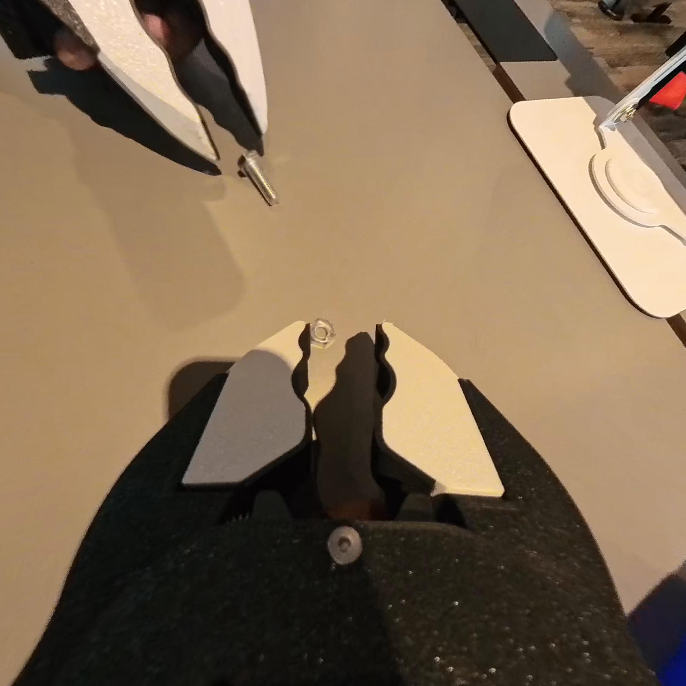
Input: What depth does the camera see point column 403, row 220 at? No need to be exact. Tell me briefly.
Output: The depth at point column 403, row 220 is 20 centimeters.
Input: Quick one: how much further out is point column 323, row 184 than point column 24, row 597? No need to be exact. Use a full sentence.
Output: The additional distance from the camera to point column 323, row 184, beyond point column 24, row 597, is 9 centimeters.
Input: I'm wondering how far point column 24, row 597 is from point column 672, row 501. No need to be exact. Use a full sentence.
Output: Between point column 672, row 501 and point column 24, row 597, the distance is 33 centimeters.
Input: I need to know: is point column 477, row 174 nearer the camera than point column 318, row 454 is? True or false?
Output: False.
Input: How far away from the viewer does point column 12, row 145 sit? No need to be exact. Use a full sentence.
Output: Seen from the camera, point column 12, row 145 lies at a depth of 15 centimeters.
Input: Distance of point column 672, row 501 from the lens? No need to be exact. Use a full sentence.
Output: Along the camera's viewing axis, point column 672, row 501 is 18 centimeters out.
